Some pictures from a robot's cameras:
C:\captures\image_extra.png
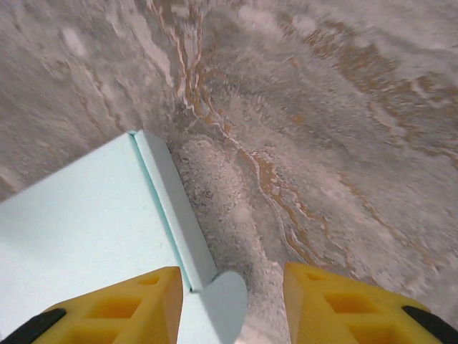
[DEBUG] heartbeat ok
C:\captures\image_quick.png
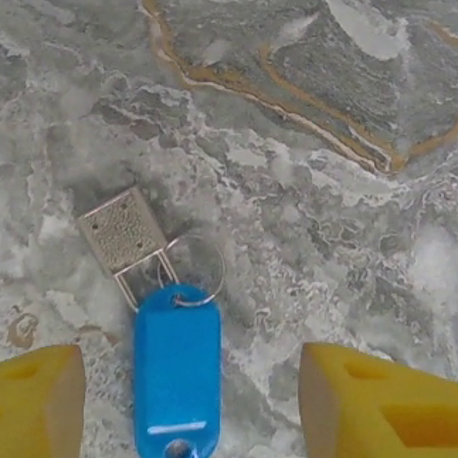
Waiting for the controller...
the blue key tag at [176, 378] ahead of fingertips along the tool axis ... 0.033 m.
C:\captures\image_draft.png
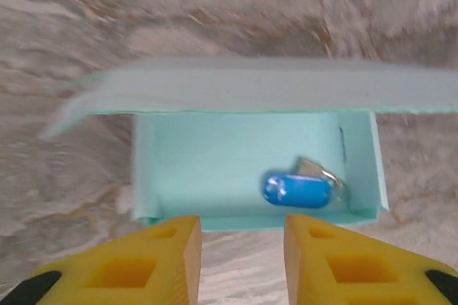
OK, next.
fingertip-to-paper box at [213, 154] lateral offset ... Left: 0.020 m.
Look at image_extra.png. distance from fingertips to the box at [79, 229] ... 0.124 m.
